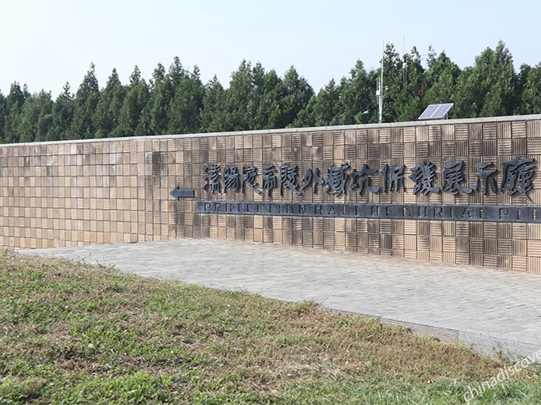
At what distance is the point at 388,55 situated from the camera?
21134 mm

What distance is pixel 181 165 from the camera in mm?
13325

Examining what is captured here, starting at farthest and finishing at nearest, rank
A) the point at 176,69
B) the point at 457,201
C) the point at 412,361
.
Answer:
the point at 176,69 → the point at 457,201 → the point at 412,361

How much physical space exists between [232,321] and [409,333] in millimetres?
1395

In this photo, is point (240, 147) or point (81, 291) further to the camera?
point (240, 147)

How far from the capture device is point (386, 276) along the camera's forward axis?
28.8 ft

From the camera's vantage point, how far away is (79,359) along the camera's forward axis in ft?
15.1

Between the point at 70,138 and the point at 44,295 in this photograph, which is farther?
the point at 70,138

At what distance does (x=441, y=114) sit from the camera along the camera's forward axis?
34.5 ft

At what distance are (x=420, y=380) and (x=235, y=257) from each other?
5979 millimetres

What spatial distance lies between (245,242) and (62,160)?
5.00 metres

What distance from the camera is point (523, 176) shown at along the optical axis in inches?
365

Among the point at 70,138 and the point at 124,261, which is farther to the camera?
the point at 70,138

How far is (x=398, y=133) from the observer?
10.5m

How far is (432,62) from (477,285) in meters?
14.8

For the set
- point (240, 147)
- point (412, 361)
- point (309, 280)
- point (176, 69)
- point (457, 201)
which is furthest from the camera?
point (176, 69)

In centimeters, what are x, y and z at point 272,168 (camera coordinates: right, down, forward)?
(4, -55, 1202)

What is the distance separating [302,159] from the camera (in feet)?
38.2

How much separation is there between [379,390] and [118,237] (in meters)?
10.4

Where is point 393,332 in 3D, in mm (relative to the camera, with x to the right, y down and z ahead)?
(962, 1021, 5770)

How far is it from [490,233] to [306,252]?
282cm

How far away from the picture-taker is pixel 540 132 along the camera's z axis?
30.0ft

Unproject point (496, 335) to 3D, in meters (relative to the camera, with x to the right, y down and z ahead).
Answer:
(1.66, 0.98, 5.41)
